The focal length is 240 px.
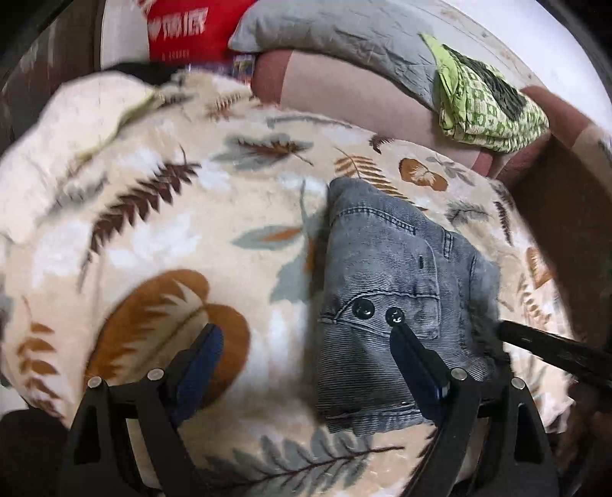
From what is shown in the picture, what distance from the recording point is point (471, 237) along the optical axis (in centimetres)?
33.2

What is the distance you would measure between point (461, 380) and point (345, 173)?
1.074 feet

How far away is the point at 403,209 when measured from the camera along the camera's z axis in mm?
224

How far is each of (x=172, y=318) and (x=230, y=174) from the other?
19.3cm

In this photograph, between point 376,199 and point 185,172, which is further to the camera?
point 185,172

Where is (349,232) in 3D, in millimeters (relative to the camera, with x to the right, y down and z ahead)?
(36, -25, 189)

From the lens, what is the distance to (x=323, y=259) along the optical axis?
22.4 cm

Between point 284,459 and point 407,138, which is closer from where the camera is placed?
point 284,459

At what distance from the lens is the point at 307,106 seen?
0.526 m

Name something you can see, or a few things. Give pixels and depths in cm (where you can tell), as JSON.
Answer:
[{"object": "grey pillow", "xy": [344, 41]}, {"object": "leaf-print blanket", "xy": [160, 237], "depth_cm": 19.5}, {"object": "green patterned cloth", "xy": [486, 103]}, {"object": "pink-brown cushion", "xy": [344, 95], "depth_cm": 49.9}, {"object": "red box", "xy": [195, 27]}, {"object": "grey-blue denim pants", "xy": [386, 290], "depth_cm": 16.0}]

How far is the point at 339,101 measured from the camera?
0.510 meters

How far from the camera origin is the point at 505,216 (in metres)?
0.450

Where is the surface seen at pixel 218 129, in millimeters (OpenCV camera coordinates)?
(-153, -237, 348)

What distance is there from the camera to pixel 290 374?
0.507 ft

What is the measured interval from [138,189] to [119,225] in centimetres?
5.2

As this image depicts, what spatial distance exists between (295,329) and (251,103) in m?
0.553

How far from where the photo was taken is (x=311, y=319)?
7.25 inches

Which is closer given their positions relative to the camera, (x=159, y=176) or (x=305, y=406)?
(x=305, y=406)
